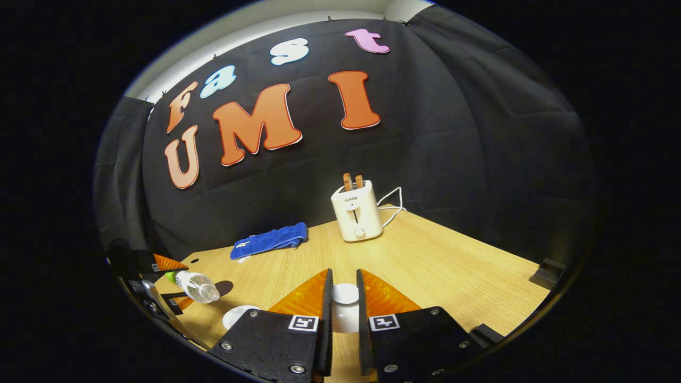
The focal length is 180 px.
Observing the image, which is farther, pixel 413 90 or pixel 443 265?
pixel 413 90

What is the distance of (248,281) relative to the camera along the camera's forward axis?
0.345 meters

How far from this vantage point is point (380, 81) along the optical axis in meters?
0.558

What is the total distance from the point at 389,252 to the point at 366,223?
4.48 inches

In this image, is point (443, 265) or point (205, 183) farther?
point (205, 183)

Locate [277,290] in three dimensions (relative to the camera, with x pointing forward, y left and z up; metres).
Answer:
(0.293, 0.136, -0.228)

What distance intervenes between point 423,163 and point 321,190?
1.393 feet

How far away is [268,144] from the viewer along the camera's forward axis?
23.06 inches

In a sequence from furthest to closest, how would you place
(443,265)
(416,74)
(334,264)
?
(416,74) → (334,264) → (443,265)

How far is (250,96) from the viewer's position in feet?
1.737

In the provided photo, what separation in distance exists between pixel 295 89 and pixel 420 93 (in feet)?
1.670

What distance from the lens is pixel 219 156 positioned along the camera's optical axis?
0.567 metres

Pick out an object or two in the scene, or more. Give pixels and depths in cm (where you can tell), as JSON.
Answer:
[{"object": "folded blue cloth", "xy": [270, 240], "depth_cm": 57.0}, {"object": "white teacup lid", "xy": [345, 306]}, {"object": "toaster", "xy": [357, 217], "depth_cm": 43.3}]

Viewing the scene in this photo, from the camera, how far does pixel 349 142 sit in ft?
2.027

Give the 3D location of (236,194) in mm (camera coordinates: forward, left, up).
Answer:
(612, 433, 5)

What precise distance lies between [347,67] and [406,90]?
279 millimetres

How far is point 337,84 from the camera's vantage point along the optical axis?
55.4 centimetres

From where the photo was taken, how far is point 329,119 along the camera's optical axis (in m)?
0.590
